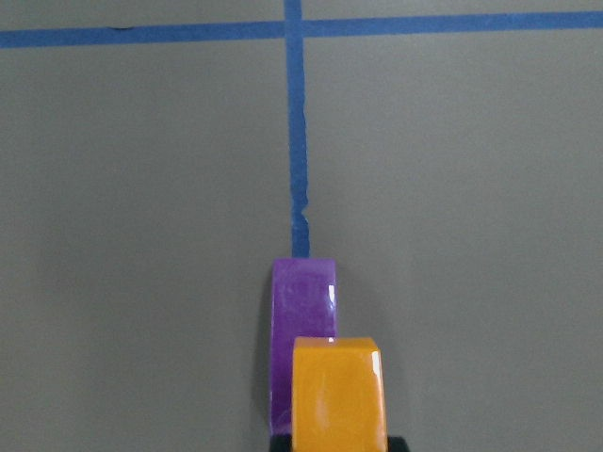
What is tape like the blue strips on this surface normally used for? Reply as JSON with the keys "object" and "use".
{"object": "blue tape", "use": "marking lines or masking off areas on a surface"}
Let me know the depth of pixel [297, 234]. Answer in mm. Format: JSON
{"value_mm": 237}
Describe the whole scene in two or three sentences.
A plain grey surface is seen from above, with blue tape-like strips forming a T shape across it. At the bottom of the view, an orange block partly covers a longer purple block that lines up with the vertical strip. Small dark parts, probably the gripper's tips, show on either side of the orange block at the bottom edge.
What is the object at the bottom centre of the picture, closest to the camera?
An orange block
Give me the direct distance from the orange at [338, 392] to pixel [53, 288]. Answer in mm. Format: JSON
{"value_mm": 171}
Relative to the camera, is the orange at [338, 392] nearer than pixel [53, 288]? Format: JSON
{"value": true}
